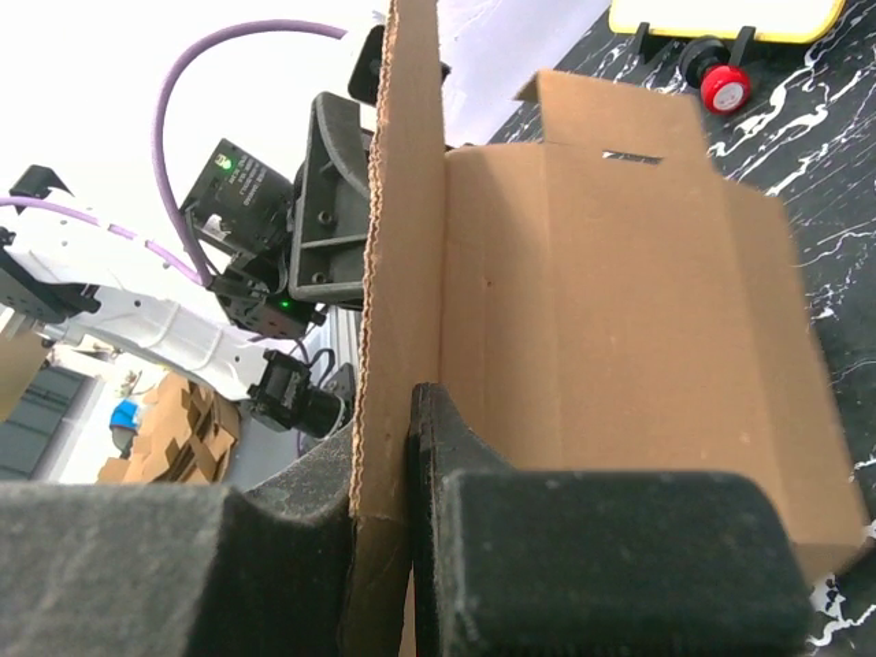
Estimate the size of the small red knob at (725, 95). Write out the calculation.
Actual size ~ 3.9 cm
Endpoints: (725, 65), (725, 114)
Size in the image = 114 - 65 = 49 px
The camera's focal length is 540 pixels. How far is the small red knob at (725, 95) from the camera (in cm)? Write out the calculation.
Depth = focal length * actual size / size in the image = 540 * 3.9 / 49 = 43.0 cm
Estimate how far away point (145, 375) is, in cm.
152.7
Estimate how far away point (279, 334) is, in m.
0.42
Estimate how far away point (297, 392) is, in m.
0.66
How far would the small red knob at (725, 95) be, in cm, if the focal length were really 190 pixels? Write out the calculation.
Depth = focal length * actual size / size in the image = 190 * 3.9 / 49 = 15.1 cm
